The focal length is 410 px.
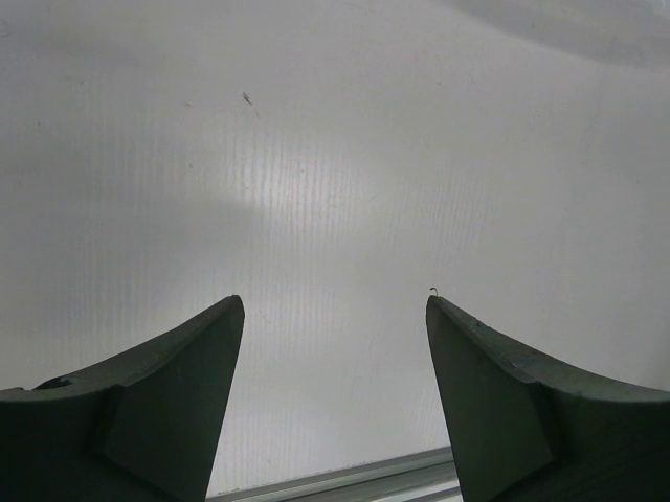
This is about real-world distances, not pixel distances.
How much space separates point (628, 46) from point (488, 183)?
177mm

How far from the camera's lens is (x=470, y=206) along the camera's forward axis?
1.042 feet

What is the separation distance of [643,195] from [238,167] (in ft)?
1.291

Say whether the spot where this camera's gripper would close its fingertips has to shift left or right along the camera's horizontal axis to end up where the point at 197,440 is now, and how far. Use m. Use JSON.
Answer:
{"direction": "left", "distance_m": 0.034}

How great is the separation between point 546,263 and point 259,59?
29.5cm

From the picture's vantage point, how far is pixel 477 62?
289 millimetres

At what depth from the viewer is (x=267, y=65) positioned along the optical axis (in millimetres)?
235

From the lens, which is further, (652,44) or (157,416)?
(652,44)

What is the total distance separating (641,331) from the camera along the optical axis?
1.502ft

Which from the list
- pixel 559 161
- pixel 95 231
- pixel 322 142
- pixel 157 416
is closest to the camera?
pixel 157 416

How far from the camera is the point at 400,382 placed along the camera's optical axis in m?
0.333

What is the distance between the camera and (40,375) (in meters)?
0.227

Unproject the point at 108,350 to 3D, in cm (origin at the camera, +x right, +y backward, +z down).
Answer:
(-13.4, -23.7, 5.4)

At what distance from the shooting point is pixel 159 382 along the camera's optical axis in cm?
8.3

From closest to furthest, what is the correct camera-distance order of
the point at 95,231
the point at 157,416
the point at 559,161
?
1. the point at 157,416
2. the point at 95,231
3. the point at 559,161

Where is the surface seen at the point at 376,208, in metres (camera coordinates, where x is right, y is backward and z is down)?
(0.027, -0.285, -0.034)

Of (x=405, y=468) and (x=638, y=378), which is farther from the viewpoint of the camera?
(x=638, y=378)

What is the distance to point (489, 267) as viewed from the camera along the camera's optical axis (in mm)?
341

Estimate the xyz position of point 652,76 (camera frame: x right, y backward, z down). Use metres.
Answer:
(0.282, -0.364, -0.162)

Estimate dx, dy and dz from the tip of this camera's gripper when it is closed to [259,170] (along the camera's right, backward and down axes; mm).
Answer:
(-45, -98, -69)

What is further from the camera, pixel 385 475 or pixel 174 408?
pixel 385 475

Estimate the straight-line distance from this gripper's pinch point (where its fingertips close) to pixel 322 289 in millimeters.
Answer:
135

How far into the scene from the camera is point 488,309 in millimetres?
353

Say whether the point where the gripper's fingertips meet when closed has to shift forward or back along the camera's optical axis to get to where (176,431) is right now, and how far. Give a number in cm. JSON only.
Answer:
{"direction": "back", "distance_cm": 5.8}

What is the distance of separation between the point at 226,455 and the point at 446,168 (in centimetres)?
25.8

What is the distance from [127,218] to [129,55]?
0.275 feet

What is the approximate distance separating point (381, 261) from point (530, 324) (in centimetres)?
17.9
